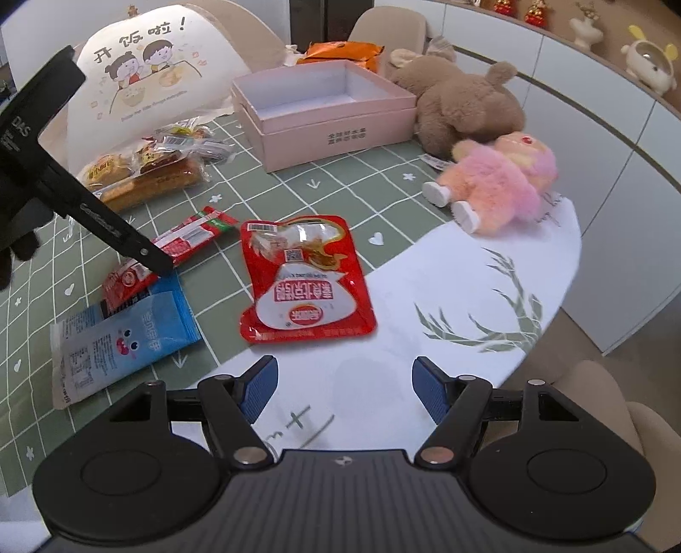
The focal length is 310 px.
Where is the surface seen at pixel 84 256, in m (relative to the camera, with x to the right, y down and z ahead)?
(-0.296, -0.035, 0.273)

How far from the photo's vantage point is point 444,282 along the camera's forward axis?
259 mm

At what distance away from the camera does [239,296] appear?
0.816ft

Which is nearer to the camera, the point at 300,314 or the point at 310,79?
the point at 300,314

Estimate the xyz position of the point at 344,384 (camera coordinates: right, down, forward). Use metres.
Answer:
(0.001, 0.066, 0.210)

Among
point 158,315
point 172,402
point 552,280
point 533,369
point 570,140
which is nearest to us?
point 172,402

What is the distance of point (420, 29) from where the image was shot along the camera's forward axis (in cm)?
92.5

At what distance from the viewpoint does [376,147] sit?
378 mm

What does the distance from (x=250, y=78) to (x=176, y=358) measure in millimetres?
416

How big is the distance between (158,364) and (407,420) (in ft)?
0.62

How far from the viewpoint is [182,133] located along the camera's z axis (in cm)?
36.1

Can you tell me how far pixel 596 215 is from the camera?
0.83 metres

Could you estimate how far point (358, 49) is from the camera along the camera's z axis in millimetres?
442

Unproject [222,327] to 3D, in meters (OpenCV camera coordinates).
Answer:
(-0.093, 0.031, 0.232)

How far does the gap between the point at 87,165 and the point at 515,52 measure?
4.082ft

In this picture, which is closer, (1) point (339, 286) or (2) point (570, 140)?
(1) point (339, 286)

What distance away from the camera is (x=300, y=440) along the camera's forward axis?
0.616 feet

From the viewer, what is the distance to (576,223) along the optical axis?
30.7cm

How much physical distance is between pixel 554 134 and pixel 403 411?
111.6cm

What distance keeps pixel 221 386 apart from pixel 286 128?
300mm

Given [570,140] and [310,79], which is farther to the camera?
[570,140]

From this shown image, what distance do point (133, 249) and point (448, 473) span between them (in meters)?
0.23

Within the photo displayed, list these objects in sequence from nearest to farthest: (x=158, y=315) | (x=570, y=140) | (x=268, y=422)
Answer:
(x=268, y=422) → (x=158, y=315) → (x=570, y=140)
